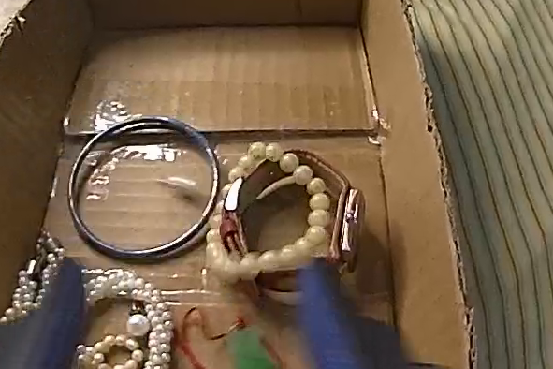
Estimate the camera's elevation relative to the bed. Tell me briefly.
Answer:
The camera is at 22.0cm.
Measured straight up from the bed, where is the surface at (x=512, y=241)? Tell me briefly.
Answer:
Its height is 0.0cm.
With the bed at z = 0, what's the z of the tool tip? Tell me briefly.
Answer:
I'd estimate 9.8cm.
